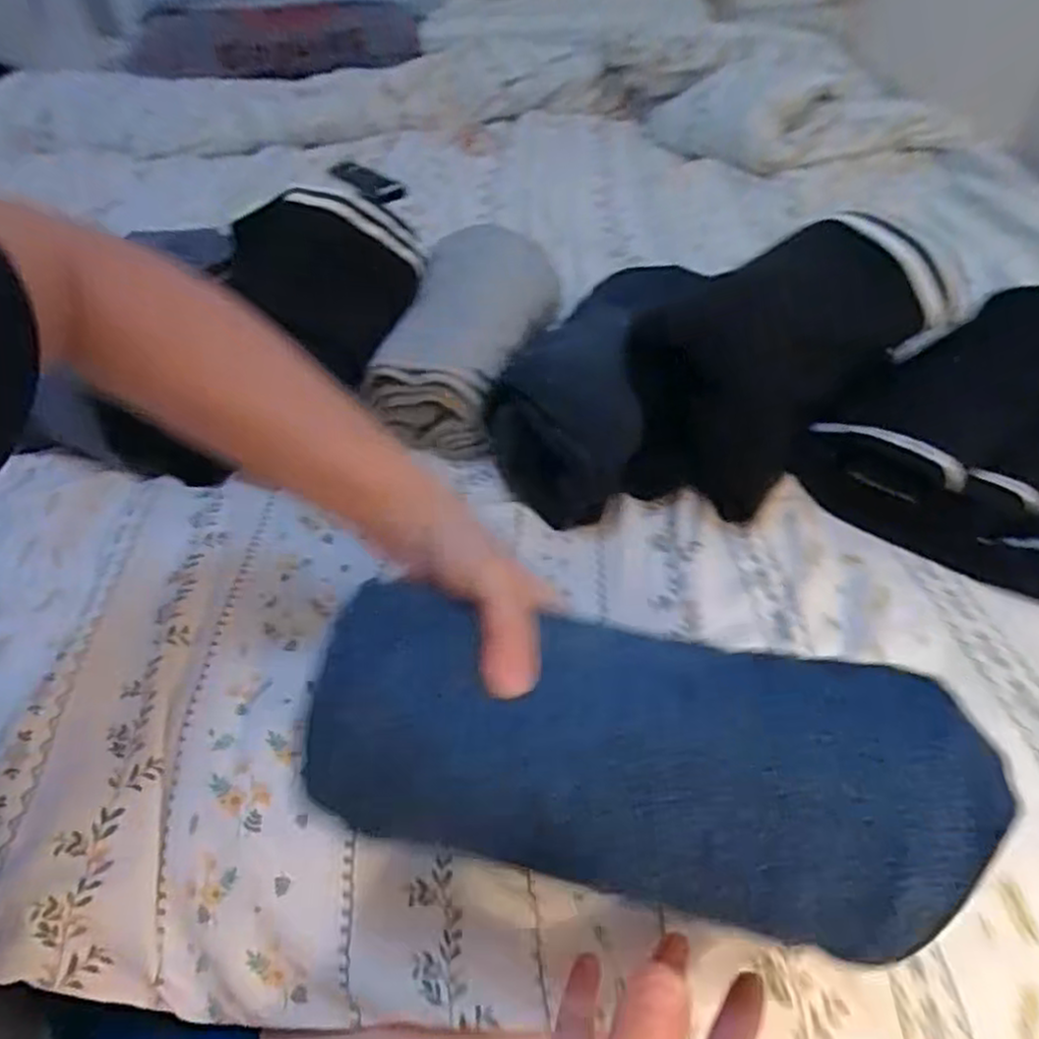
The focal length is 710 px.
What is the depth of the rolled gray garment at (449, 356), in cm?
65.1
